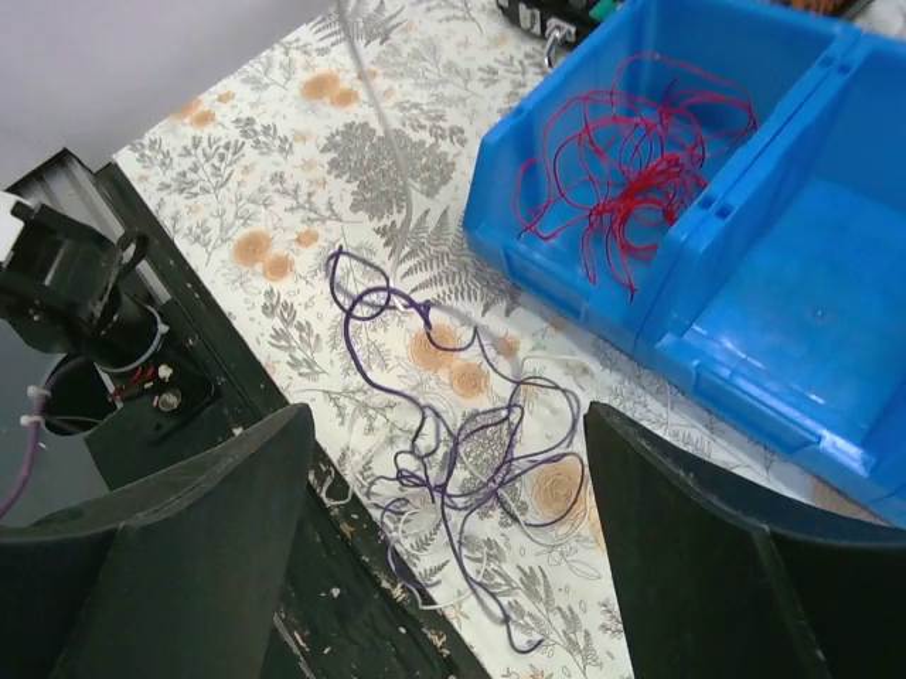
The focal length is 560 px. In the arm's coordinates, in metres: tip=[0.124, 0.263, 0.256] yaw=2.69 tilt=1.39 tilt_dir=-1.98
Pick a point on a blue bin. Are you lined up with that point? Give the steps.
Blue bin: pixel (766, 48)
Where the gripper would land if lowered straight down: (529, 556)
Offset right in the picture ≈ 0.196 m
Offset up in the picture ≈ 0.317 m
Picture right, in the arm's axes = (cos(yaw), sin(yaw)) = (cos(2.69), sin(2.69)) = (-0.900, 0.436)
Picture up, in the arm's axes = (-sin(yaw), cos(yaw)) = (-0.436, -0.900)
Move = offset right * picture right + offset up * picture up = 0.196 * (-0.900, 0.436) + 0.317 * (-0.436, -0.900) = (-0.315, -0.200) m
New position = tip + move = (0.124, 0.263) + (-0.315, -0.200) = (-0.191, 0.063) m
Distance to move = sqrt((-0.315)^2 + (-0.200)^2) = 0.373 m
Lined up (within 0.02 m)? 0.373 >= 0.02, so no
